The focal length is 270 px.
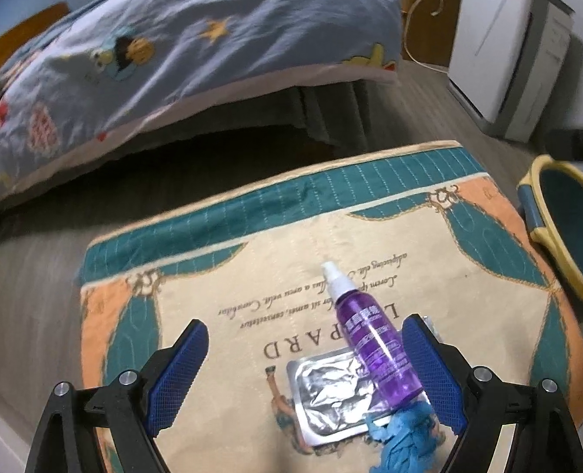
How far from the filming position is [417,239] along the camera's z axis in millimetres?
232

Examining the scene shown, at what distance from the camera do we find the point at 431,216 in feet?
0.800

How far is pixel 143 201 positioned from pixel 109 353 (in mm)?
524

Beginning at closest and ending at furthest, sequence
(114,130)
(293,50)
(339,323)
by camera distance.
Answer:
(339,323), (293,50), (114,130)

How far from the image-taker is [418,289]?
207 mm

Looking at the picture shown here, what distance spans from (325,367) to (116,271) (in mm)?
231

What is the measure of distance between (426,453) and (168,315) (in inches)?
9.20

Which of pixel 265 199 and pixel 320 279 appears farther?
pixel 265 199

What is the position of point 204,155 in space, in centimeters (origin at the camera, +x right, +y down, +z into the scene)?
(-24.3, -22.6, 69.6)

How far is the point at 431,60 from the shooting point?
3.288 feet

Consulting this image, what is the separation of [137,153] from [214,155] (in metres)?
0.317

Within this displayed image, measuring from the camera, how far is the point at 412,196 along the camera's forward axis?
0.844 ft

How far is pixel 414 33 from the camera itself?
0.901 metres

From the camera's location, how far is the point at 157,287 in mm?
232

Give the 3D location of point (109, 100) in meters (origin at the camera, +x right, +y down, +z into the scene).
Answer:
(-0.360, -0.270, 0.385)

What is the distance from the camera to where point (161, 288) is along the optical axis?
0.757ft

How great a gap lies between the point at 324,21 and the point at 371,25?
0.203 feet

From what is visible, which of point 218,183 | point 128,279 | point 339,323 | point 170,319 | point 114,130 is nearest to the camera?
point 339,323

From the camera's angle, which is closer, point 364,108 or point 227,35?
point 227,35

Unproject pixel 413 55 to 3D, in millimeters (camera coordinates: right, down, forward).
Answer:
(591, -920, 1010)

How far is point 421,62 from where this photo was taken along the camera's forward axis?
1.028 metres

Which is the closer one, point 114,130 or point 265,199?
point 265,199

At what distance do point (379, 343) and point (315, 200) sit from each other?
0.512 ft
